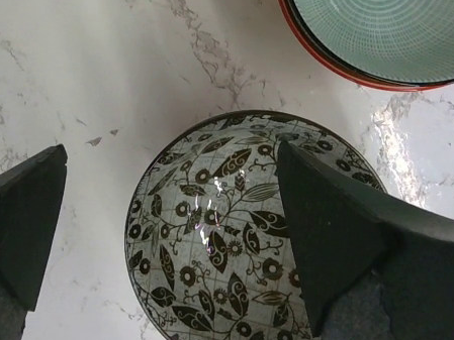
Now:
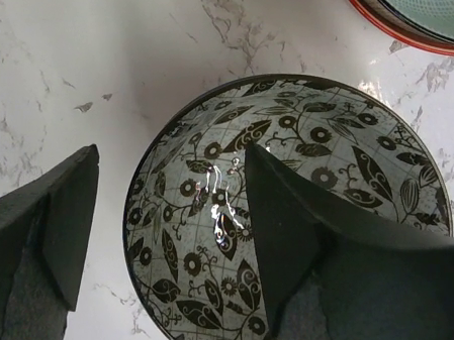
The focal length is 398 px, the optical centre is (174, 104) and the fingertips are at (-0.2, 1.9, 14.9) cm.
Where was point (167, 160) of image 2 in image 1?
[162, 184]
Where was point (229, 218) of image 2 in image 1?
[219, 235]
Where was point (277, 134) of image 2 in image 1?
[257, 161]
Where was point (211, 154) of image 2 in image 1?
[202, 179]
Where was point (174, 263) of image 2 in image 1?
[171, 274]
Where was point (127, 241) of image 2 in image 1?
[128, 253]
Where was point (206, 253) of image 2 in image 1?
[200, 267]
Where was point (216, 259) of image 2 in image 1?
[209, 272]
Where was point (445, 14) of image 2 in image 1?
[391, 56]
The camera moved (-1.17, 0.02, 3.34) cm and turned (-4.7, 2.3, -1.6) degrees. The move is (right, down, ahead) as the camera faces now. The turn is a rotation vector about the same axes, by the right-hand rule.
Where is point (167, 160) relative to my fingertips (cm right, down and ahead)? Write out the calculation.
In image 1: (162, 184)
Lens distortion: small
Without the rotation = (162, 184) rotated by (4.7, -2.3, 1.6) degrees = (144, 150)
Disparity in x = 144 - 167 = -23 px
Pixels from centre = 144 - 174 = -30 px
Depth = (focal length * move right - pixels from centre * move ahead) / disparity = (398 * (-1.17) - (-30) * 3.34) / (-23) = (-465.66 - (-100.2)) / (-23) = -365.46 / (-23) = 15.9 cm
Right of the camera = (x - centre x) * depth / focal length = (167 - 174) * 15.9 / 398 = -0.3 cm
Down from the camera = (y - centre y) * depth / focal length = (160 - 104) * 15.9 / 398 = 2.2 cm
From the fingertips = (right, down, depth) - fingertips = (-0.3, 2.2, 15.9) - (-0.2, 1.9, 14.9) = (-0.1, 0.3, 1.0) cm
If I closed now, would that point be between the fingertips? yes
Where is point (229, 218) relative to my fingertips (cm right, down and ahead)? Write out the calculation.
In image 1: (219, 235)
Lens distortion: small
Without the rotation = (219, 235) rotated by (4.7, -2.3, 1.6) degrees = (199, 200)
Disparity in x = 199 - 229 = -30 px
Pixels from centre = 199 - 174 = 25 px
Depth = (focal length * move right - pixels from centre * move ahead) / disparity = (398 * (-1.17) - 25 * 3.34) / (-30) = (-465.66 - 83.5) / (-30) = -549.16 / (-30) = 18.3 cm
Right of the camera = (x - centre x) * depth / focal length = (229 - 174) * 18.3 / 398 = 2.5 cm
Down from the camera = (y - centre y) * depth / focal length = (218 - 104) * 18.3 / 398 = 5.2 cm
From the fingertips = (right, down, depth) - fingertips = (2.5, 5.2, 18.3) - (-0.2, 1.9, 14.9) = (2.7, 3.3, 3.4) cm
If I closed now, would that point be between the fingertips? no
